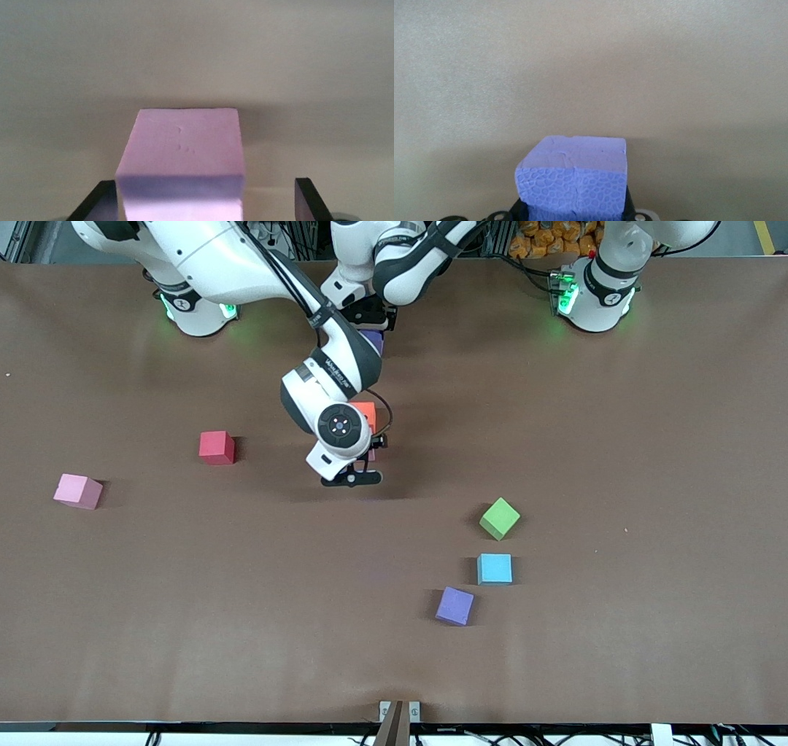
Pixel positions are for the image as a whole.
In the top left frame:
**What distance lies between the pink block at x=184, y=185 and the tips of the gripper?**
1.1 in in a straight line.

